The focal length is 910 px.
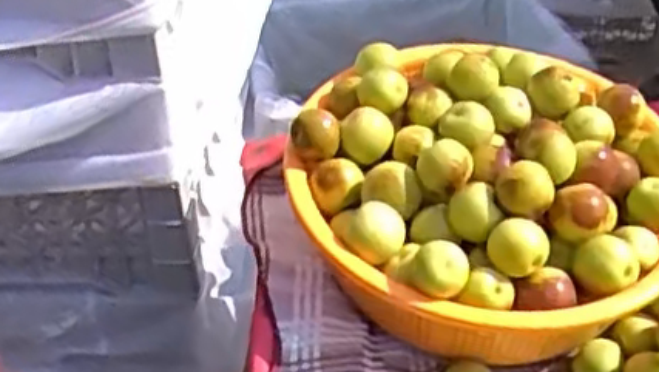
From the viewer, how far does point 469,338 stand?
528mm

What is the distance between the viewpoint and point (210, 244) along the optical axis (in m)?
0.92

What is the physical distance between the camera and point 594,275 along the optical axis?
53.2 centimetres

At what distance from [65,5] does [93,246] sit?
0.830 feet

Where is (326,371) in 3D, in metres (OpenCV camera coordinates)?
(-0.002, 0.112, 0.553)

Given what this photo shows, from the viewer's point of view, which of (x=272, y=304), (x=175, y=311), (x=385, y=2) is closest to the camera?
(x=272, y=304)

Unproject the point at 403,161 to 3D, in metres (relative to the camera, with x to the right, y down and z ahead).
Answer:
(0.048, -0.016, 0.590)

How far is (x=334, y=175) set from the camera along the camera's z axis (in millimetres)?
588

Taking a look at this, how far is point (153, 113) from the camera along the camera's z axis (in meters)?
0.71

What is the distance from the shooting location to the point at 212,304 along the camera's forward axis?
2.862ft

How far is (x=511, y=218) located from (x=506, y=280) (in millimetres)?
36

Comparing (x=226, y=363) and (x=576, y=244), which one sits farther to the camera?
(x=226, y=363)

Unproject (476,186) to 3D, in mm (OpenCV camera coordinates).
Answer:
(88, 0, 545)

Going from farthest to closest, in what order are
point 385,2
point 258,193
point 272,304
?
point 385,2 > point 258,193 > point 272,304

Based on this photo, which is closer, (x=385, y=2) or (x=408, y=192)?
(x=408, y=192)

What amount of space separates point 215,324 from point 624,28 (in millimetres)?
1013

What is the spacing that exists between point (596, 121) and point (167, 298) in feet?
1.41

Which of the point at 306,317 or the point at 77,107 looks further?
the point at 77,107

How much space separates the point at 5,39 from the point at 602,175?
0.43m

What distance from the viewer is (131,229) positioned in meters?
0.80

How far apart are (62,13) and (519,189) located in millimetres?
352

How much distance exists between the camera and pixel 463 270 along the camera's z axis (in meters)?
0.52

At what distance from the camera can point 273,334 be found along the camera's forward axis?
586 mm
